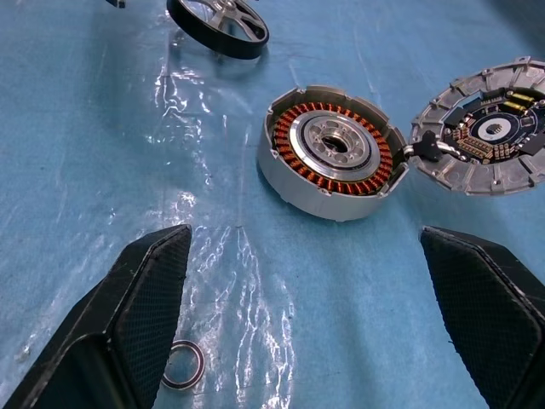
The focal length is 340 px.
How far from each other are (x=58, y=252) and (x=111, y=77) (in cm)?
13.4

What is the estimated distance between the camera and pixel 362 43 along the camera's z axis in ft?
1.102

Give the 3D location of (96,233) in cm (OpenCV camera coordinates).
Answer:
(-8.8, 1.4, 17.2)

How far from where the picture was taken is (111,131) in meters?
0.209

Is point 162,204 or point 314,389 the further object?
point 162,204

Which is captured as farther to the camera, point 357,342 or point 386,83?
point 386,83

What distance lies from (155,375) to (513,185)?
0.184 m

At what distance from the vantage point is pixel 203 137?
0.220m

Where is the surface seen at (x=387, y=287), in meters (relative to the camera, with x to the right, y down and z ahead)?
(0.067, 0.046, 0.190)

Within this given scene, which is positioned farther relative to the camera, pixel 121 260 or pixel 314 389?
pixel 314 389

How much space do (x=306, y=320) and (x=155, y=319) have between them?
111 mm

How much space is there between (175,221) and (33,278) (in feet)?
0.229

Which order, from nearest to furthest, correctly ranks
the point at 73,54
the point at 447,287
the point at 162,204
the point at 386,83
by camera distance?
the point at 447,287
the point at 162,204
the point at 73,54
the point at 386,83

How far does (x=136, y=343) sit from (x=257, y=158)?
0.165 m

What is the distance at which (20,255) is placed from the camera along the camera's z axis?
158 mm

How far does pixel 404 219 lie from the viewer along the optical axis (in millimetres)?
219

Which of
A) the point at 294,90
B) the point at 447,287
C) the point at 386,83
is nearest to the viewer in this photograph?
the point at 447,287

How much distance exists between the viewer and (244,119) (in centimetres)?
23.7

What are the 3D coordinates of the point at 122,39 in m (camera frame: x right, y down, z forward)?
(-0.114, -0.130, 0.259)

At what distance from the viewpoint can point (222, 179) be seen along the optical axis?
8.08 inches

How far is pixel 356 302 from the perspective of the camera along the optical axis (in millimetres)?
181

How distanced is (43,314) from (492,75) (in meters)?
0.259

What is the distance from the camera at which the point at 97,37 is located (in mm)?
254
